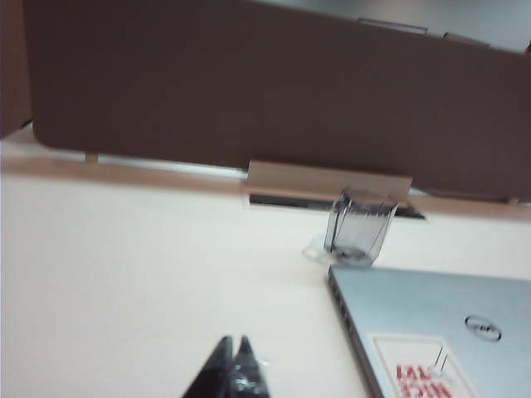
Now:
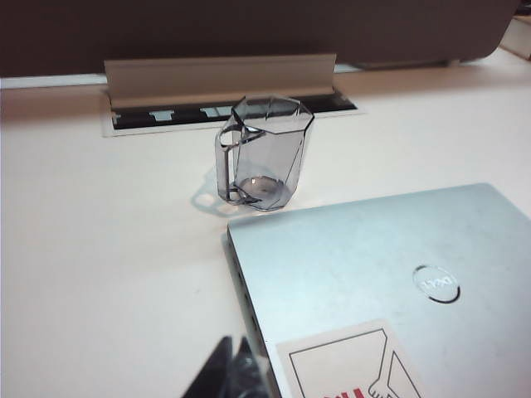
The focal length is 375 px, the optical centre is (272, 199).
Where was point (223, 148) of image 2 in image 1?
[335, 213]
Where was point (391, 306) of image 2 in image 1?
[447, 332]
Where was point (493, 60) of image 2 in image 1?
out of view
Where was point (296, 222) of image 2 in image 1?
[378, 274]
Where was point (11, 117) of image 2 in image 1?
[186, 187]
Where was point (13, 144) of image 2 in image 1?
[190, 202]
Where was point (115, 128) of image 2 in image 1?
[251, 203]
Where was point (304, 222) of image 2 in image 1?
[384, 275]
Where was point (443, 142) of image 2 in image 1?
[498, 252]
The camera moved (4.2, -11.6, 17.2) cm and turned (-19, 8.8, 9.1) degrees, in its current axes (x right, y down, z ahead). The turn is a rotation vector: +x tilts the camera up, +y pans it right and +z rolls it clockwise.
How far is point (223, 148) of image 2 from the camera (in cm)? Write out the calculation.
In image 1: (335, 213)
Lens distortion: small
With the camera's turn undone = (335, 213) rotated by (19, -8.8, -9.1) degrees = (269, 80)
Disparity in y = 80 - 148 = -68 px
Pixels from centre = 80 - 199 = -119 px
Depth = (focal length · move down - pixels from centre · move ahead) / disparity = (375 · (-11.6) - (-119) · 17.2) / (-68) = (-4350 - (-2046.8)) / (-68) = -2303.2 / (-68) = 33.9 cm
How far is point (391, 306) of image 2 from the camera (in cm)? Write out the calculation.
In image 1: (447, 332)
Lens distortion: small
With the camera's turn undone = (447, 332) rotated by (19, -8.8, -9.1) degrees = (382, 177)
Disparity in y = 177 - 306 = -129 px
Pixels from centre = 177 - 199 = -22 px
Depth = (focal length · move down - pixels from centre · move ahead) / disparity = (375 · (-11.6) - (-22) · 17.2) / (-129) = (-4350 - (-378.4)) / (-129) = -3971.6 / (-129) = 30.8 cm
